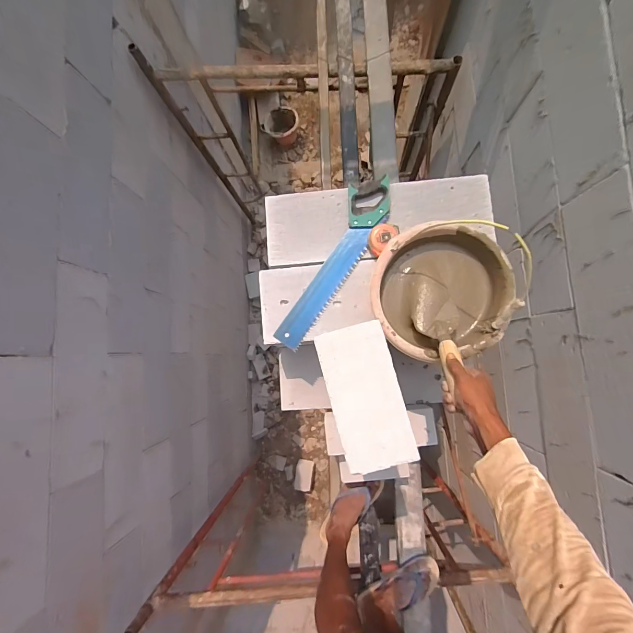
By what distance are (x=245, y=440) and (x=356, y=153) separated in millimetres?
2179

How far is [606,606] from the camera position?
314 millimetres

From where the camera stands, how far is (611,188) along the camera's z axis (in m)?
0.691

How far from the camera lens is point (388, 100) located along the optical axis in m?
1.372

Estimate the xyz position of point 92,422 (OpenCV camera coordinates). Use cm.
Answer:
(-68.4, 32.5, 105.1)

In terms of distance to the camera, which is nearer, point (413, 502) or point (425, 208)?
point (425, 208)

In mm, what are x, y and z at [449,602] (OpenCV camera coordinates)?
(799, 1712, 2059)

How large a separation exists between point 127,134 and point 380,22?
3.635 feet

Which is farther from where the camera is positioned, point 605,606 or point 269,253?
point 269,253

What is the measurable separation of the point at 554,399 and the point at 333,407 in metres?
0.781

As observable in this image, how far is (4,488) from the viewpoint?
782 mm

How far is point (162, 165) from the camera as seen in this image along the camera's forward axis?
1634mm

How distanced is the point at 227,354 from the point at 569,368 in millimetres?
1843

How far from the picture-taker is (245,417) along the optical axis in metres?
2.624

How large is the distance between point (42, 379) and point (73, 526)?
1.442 ft

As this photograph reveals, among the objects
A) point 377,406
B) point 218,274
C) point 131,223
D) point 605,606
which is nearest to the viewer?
point 605,606

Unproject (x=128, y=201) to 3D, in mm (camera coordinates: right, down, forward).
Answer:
(-702, -431, 1286)

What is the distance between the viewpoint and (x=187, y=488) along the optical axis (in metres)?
1.763

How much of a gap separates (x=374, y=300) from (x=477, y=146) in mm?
1044

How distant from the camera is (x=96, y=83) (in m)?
1.176

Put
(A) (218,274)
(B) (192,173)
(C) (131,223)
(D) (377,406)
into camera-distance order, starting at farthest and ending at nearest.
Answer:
1. (A) (218,274)
2. (B) (192,173)
3. (C) (131,223)
4. (D) (377,406)

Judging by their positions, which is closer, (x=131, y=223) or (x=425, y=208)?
(x=425, y=208)

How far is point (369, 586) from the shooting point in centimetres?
116.8
